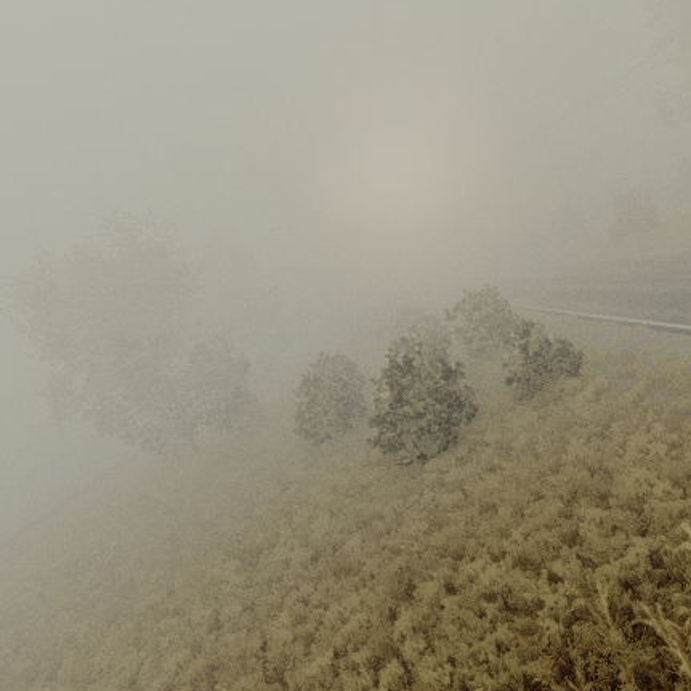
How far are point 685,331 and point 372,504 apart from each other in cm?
1168

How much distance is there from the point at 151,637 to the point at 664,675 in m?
12.4

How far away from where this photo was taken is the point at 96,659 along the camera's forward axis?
1433 cm

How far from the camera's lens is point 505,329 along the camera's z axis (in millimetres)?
24830

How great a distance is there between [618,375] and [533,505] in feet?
22.5

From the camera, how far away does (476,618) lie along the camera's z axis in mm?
8493

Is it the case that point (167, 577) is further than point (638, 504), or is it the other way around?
point (167, 577)

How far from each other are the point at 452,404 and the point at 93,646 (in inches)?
515

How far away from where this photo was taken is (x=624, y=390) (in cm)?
1413

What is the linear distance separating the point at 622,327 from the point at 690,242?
42.9ft

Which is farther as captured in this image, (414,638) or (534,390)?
(534,390)

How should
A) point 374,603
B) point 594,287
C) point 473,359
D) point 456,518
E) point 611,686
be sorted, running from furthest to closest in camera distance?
point 594,287 → point 473,359 → point 456,518 → point 374,603 → point 611,686

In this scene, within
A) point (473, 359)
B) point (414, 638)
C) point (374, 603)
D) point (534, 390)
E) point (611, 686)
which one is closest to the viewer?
point (611, 686)

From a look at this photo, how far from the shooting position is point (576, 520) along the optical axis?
33.1ft

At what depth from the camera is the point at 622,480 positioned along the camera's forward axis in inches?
405

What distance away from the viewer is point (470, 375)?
23202mm

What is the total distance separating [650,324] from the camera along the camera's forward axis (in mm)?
18478

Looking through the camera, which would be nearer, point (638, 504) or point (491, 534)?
point (638, 504)
